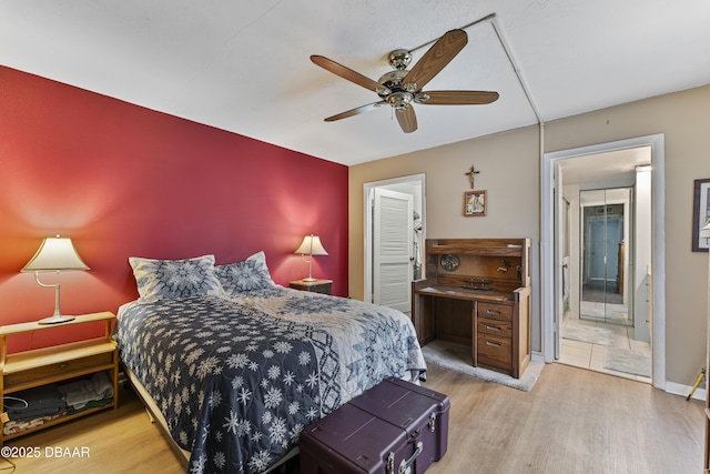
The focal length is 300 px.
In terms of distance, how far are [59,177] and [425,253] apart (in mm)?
3634

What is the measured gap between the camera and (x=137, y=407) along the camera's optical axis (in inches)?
91.2

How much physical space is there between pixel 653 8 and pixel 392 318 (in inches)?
92.3

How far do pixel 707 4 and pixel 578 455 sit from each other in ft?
8.52

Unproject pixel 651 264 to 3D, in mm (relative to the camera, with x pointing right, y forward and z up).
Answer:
(2596, 2590, -243)

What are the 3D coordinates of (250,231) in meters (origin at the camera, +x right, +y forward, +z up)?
(-1.29, 3.64, 0.07)

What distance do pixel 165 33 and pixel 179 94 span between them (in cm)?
85

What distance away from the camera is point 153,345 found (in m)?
1.80

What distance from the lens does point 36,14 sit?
5.59ft

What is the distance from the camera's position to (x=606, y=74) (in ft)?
7.34

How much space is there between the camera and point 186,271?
2.73m

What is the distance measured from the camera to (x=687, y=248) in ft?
8.00

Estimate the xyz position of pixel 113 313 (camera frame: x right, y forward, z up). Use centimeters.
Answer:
(-212, 260, -67)

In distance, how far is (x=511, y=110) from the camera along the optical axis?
2850 mm

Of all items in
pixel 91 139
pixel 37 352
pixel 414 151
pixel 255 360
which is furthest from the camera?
pixel 414 151

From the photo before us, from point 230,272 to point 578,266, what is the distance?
17.1 feet

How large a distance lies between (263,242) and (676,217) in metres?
4.07

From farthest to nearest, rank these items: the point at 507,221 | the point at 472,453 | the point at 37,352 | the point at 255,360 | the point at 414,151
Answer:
the point at 414,151 > the point at 507,221 > the point at 37,352 > the point at 472,453 > the point at 255,360

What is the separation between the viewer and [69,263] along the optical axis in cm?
216

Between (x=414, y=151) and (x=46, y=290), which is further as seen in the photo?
(x=414, y=151)

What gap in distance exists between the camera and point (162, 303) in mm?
2398

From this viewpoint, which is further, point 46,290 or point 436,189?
point 436,189

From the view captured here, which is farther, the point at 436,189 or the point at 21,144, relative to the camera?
the point at 436,189
